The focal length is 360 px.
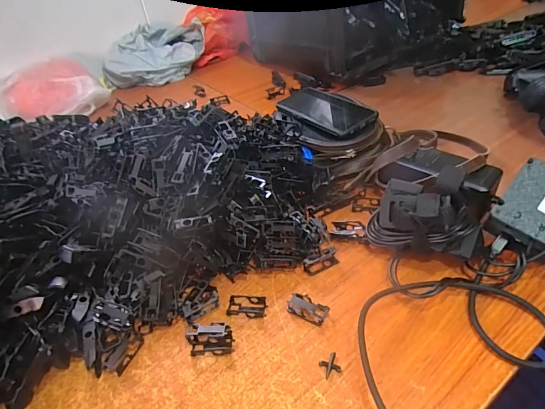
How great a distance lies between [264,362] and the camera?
0.326 meters

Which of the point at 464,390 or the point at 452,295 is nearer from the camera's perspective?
the point at 464,390

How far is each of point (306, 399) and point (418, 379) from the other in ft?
0.305

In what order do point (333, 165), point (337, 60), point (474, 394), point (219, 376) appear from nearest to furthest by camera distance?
point (474, 394) → point (219, 376) → point (333, 165) → point (337, 60)

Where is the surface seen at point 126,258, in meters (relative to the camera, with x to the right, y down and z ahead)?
(-0.157, 0.058, 0.390)

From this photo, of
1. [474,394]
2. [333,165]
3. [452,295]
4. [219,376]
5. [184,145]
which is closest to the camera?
[474,394]

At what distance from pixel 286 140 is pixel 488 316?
1.051 feet

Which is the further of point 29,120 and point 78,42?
point 78,42

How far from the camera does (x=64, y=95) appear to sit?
805 millimetres

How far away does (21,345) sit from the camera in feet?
1.074

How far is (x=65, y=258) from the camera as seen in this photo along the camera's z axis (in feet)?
1.294

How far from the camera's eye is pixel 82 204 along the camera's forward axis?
17.76 inches

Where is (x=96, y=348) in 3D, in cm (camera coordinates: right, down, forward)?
(-16.7, 13.7, 34.5)

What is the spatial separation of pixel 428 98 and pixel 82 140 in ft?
1.983

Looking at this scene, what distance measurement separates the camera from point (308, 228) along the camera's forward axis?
0.415m

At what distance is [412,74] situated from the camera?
0.783 meters

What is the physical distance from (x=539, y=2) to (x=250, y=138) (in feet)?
3.793

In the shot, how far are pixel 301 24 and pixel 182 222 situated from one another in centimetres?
57.3

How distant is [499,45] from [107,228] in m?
0.869

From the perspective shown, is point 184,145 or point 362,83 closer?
point 184,145

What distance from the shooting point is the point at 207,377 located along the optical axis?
32.3 cm

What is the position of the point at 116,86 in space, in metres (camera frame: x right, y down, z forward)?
(-0.404, -0.307, 0.941)

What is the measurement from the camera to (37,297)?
356 millimetres
